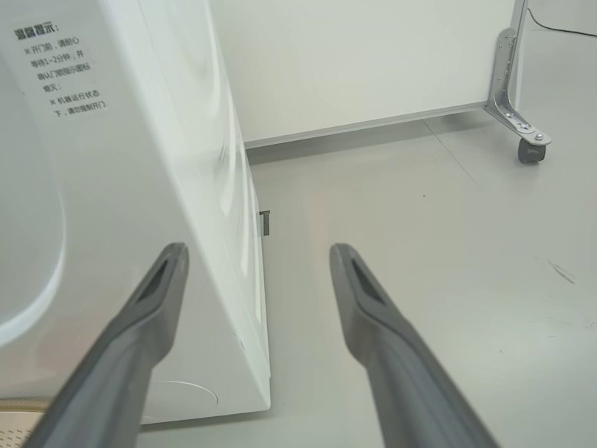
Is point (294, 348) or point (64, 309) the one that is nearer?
point (64, 309)

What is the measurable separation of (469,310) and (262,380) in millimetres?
304

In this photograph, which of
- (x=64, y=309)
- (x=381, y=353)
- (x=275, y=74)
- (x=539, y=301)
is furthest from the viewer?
(x=275, y=74)

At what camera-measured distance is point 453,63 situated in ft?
2.487

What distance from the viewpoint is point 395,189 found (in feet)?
2.439

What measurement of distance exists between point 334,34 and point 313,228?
36.4 cm

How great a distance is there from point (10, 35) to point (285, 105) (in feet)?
2.166

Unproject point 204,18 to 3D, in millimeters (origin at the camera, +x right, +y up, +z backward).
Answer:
(-107, 235, -398)

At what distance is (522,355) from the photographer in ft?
1.545

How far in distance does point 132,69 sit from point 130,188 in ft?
0.221

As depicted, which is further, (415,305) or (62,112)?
(415,305)

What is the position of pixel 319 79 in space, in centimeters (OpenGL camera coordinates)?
(4.1, 29.1, -74.1)

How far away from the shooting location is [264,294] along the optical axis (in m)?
0.545

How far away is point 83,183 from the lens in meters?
0.192

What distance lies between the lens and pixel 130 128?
17.7cm

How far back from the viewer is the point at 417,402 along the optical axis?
0.065 m

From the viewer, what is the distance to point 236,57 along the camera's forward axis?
0.688m
